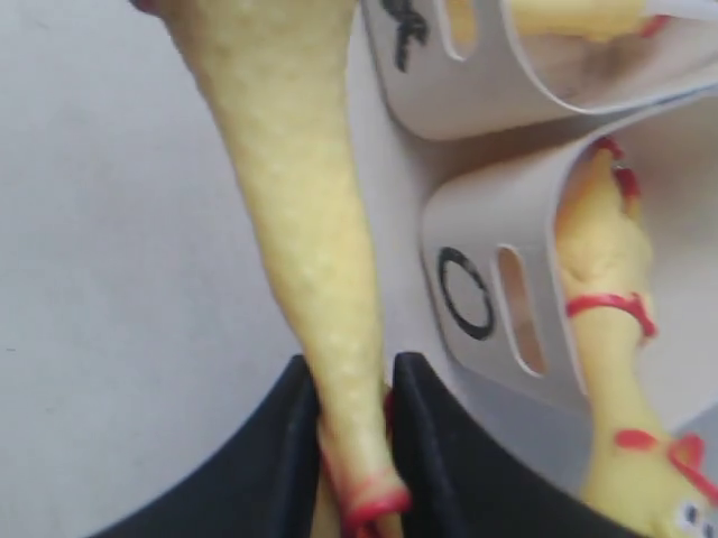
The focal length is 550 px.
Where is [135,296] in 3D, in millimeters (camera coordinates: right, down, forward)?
(-132, 30, 329)

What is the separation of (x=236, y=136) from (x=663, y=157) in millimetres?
476

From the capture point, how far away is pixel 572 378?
0.29 meters

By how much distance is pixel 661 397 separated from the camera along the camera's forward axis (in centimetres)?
33.4

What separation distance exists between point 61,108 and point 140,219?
0.243ft

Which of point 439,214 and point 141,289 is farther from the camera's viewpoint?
point 439,214

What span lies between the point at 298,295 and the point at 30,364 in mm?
282

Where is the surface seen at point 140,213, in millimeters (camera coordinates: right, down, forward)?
(-129, -19, 330)

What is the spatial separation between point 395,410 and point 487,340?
0.897 feet

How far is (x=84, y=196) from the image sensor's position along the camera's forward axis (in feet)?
1.04

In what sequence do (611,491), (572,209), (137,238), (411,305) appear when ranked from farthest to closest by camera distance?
(411,305) → (572,209) → (137,238) → (611,491)

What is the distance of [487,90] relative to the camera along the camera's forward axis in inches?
11.57

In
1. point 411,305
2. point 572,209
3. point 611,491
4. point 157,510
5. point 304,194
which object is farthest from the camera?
point 411,305

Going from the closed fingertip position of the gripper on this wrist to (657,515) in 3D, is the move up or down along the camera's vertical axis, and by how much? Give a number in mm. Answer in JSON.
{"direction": "down", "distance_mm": 69}

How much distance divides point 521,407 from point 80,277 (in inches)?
13.23

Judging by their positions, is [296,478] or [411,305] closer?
[296,478]

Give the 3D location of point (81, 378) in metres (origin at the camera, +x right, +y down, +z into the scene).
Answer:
(-0.157, 0.076, 0.318)

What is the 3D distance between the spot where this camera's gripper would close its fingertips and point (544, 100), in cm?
20.6

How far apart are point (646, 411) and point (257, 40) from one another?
10.08 inches

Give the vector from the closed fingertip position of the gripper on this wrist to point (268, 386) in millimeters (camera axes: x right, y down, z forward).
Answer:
(-58, 60, 242)

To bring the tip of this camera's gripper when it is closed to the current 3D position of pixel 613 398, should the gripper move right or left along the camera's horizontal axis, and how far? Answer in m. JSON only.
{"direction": "right", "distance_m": 0.124}

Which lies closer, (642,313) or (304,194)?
(304,194)

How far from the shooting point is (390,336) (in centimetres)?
39.8

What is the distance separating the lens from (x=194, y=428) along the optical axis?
34.3 cm

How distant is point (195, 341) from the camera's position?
344 millimetres

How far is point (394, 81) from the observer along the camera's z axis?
371mm

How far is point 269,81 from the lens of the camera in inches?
3.18
